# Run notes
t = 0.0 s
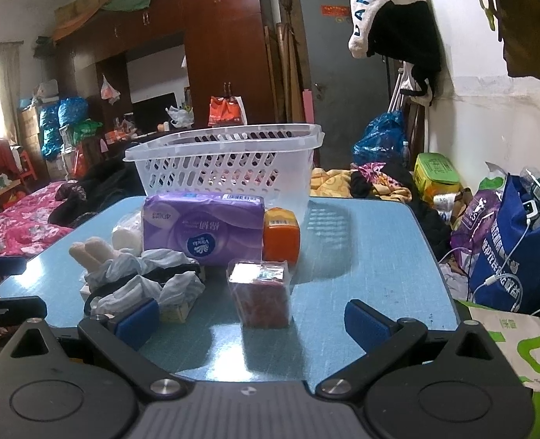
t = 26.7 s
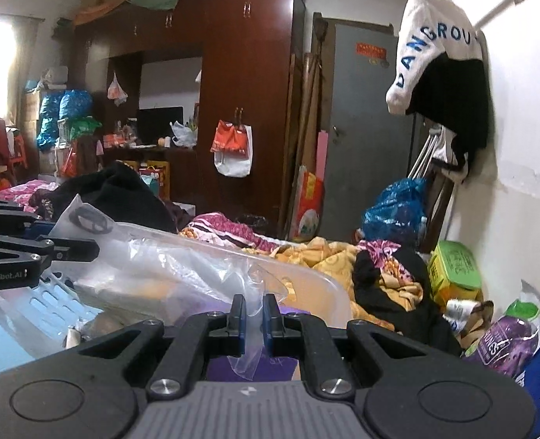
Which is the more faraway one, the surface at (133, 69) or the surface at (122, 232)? The surface at (133, 69).
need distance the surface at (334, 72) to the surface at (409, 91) 62.1 inches.
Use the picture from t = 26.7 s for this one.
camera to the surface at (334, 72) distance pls 88.6 inches.
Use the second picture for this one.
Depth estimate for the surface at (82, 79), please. 99.6 inches.
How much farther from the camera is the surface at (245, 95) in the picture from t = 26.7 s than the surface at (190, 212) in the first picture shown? 76.5 inches.
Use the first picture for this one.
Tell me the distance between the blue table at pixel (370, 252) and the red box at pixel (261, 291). 7.1 inches.
